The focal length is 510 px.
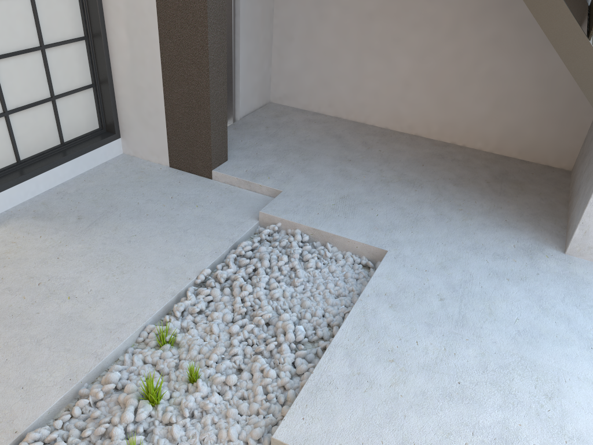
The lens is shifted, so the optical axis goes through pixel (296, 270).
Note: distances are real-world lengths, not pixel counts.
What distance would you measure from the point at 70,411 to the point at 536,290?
1947 mm

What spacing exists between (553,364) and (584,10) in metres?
2.21

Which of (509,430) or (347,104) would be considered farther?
(347,104)

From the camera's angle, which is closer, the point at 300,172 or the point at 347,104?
the point at 300,172

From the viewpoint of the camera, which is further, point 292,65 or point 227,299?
point 292,65

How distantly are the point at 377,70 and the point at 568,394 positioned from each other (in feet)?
8.61

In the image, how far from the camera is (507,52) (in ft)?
10.5

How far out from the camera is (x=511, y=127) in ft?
11.2

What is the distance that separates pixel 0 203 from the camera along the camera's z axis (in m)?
2.58

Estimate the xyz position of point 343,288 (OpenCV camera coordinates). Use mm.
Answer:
(213, 81, 2307)

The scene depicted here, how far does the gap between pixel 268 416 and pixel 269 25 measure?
3035 millimetres

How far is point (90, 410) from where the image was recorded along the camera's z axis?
1.70 m

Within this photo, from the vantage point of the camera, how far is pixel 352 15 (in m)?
3.50

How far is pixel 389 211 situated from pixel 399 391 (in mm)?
1264

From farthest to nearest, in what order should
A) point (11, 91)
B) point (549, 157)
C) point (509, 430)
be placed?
point (549, 157), point (11, 91), point (509, 430)

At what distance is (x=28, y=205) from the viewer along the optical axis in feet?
8.76

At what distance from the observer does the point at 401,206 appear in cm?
282

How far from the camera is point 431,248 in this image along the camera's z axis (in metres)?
2.50

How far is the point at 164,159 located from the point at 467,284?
6.36 ft

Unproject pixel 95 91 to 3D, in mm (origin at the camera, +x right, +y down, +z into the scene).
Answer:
(-1189, -1060, 3029)

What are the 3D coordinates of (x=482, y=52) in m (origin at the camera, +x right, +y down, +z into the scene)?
(1.19, -1.40, 3.27)

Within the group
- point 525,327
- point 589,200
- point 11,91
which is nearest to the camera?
point 525,327

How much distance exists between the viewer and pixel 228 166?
10.1 ft
